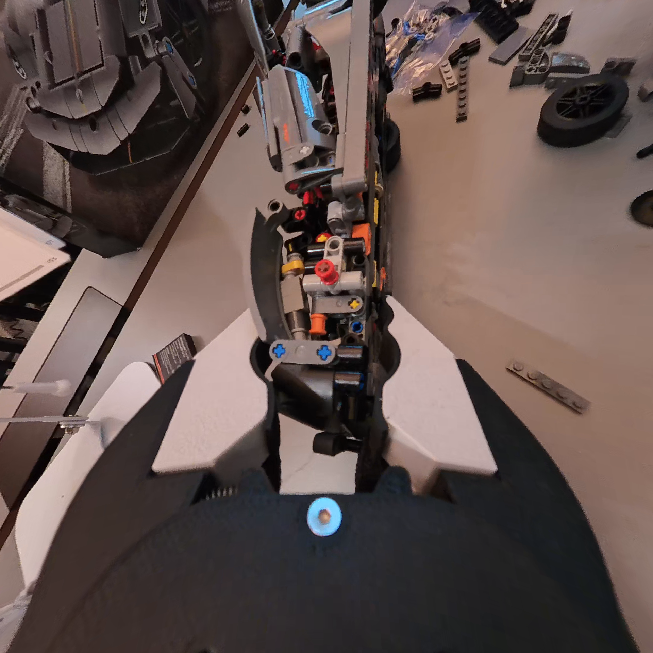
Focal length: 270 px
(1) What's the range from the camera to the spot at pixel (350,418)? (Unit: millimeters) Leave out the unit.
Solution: 100
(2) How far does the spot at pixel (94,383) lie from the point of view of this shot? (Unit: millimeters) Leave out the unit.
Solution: 309
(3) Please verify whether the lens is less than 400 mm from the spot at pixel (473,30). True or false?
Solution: true
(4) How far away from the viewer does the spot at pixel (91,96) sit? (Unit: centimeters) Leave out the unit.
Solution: 26
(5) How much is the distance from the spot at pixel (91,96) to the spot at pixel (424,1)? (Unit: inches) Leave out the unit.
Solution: 13
